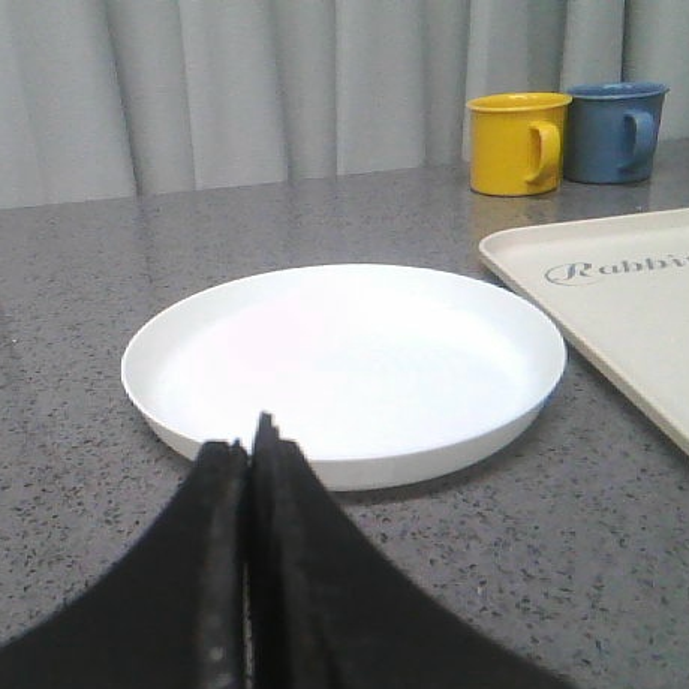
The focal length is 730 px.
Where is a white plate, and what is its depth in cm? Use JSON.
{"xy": [399, 373], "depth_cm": 33.2}
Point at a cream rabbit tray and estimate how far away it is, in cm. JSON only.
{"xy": [632, 285], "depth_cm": 39.3}
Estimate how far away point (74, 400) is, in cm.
33.9
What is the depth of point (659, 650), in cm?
18.6
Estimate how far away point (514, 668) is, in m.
0.062
